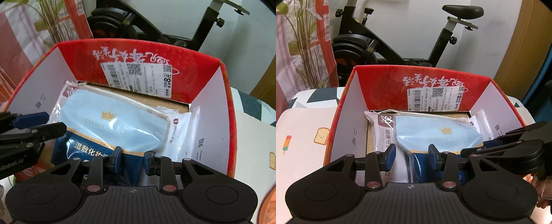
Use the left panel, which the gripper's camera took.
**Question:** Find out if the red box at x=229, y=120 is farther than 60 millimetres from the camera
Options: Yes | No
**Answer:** Yes

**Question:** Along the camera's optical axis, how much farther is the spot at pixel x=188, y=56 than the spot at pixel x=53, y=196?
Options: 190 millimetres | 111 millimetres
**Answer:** 111 millimetres

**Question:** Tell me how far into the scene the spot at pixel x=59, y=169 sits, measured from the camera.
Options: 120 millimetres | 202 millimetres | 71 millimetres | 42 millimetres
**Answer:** 71 millimetres

